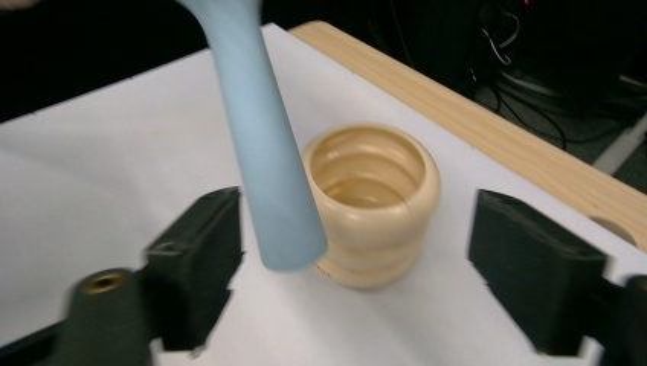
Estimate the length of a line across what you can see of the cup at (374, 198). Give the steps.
Physical span: about 12.3 cm
Opposite edges: (364, 124), (387, 282)
Apparent span = sqrt((387 - 364)^2 + (282 - 124)^2) = 160 px
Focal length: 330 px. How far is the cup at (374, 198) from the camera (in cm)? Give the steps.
Distance = focal length * physical span / apparent span = 330 * 12.3 / 160 = 25.4 cm
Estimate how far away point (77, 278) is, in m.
0.283
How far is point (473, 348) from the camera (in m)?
0.240
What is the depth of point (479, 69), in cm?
148.9
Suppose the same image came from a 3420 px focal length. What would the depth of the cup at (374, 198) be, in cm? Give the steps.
Distance = focal length * physical span / apparent span = 3420 * 12.3 / 160 = 262.9 cm
